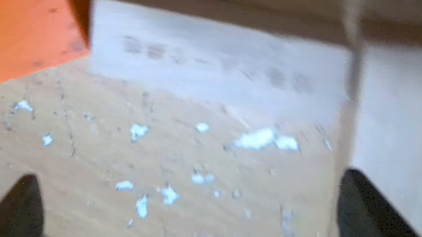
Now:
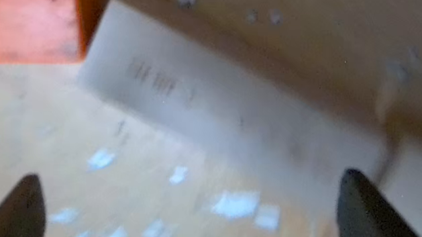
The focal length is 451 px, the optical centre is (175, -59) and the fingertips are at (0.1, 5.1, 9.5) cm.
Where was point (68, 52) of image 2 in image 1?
[77, 48]
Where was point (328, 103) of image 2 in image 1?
[293, 30]
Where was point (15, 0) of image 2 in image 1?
[27, 20]
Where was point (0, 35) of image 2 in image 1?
[25, 50]
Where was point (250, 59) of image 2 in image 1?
[221, 12]
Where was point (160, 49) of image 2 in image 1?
[143, 25]
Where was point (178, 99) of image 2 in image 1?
[173, 62]
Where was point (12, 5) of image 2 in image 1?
[26, 25]
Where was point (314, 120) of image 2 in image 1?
[285, 48]
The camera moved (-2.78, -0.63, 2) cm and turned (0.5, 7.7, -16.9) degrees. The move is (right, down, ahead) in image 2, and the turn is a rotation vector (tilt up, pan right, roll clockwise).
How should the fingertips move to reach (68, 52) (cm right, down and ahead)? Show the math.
In image 1: (77, 48)
Lens distortion: small
With the camera's turn undone = (77, 48) rotated by (-0.5, -7.7, 16.9) degrees = (-17, 13)
Shift in x = -17 - 68 = -85 px
Pixels from centre = -17 - 175 = -192 px
Depth = (focal length × move right - pixels from centre × move ahead) / shift = (451 × (-2.78) - (-192) × 2) / (-85) = (-1253.78 - (-384)) / (-85) = -869.78 / (-85) = 10.2 cm
Right of the camera ≈ -2.4 cm
Down from the camera ≈ 2.3 cm
Offset = (right, down, depth) - fingertips = (-2.4, 2.3, 10.2) - (0.1, 5.1, 9.5) = (-2.5, -2.8, 0.7) cm
Would closing now pinch that exact spot? no
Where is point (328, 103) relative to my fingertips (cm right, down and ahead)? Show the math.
In image 1: (293, 30)
Lens distortion: small
With the camera's turn undone = (293, 30) rotated by (-0.5, -7.7, 16.9) degrees = (200, 53)
Shift in x = 200 - 328 = -128 px
Pixels from centre = 200 - 175 = 25 px
Depth = (focal length × move right - pixels from centre × move ahead) / shift = (451 × (-2.78) - 25 × 2) / (-128) = (-1253.78 - 50) / (-128) = -1303.78 / (-128) = 10.2 cm
Right of the camera ≈ 3.4 cm
Down from the camera ≈ 3.4 cm
Offset = (right, down, depth) - fingertips = (3.4, 3.4, 10.2) - (0.1, 5.1, 9.5) = (3.3, -1.7, 0.7) cm
Would closing now pinch that exact spot? maybe
